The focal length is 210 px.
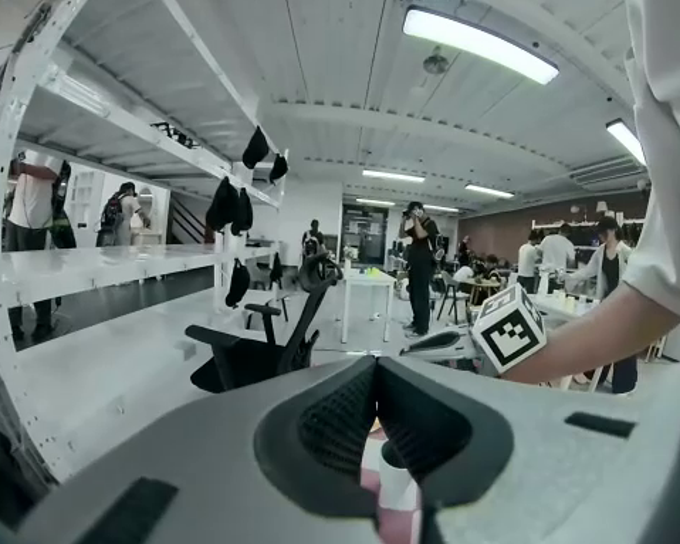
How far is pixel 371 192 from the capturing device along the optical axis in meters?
4.58

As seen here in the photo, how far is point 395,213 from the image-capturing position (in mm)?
4549

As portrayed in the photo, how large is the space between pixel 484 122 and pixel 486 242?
2895 mm

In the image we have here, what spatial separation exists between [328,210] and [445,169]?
9.127 ft

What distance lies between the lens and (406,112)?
2.22 meters

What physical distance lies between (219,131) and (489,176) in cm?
472.3

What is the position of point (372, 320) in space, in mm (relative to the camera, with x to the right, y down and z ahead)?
(465, 710, 3068)

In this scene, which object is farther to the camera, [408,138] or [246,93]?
[408,138]

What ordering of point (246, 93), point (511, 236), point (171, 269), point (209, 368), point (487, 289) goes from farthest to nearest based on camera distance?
point (511, 236) > point (487, 289) > point (246, 93) > point (209, 368) > point (171, 269)

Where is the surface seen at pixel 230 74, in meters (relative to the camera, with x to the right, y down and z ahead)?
(-1.082, -1.774, 1.424)

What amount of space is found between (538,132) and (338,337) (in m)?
3.77

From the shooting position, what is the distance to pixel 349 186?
15.091ft

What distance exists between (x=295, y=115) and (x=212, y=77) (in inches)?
78.88

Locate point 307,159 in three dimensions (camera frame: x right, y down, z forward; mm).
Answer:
(-744, -2376, 4214)

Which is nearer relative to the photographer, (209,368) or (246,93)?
(209,368)

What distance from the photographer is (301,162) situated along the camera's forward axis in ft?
13.99

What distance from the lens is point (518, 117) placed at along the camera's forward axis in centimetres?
163.9

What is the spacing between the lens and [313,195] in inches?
193.69

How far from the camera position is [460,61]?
1188mm

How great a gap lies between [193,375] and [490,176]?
5300 millimetres

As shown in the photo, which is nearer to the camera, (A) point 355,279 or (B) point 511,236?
(A) point 355,279

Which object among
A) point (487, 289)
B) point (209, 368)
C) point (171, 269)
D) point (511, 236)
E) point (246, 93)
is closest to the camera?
point (171, 269)

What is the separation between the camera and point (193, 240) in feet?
14.12
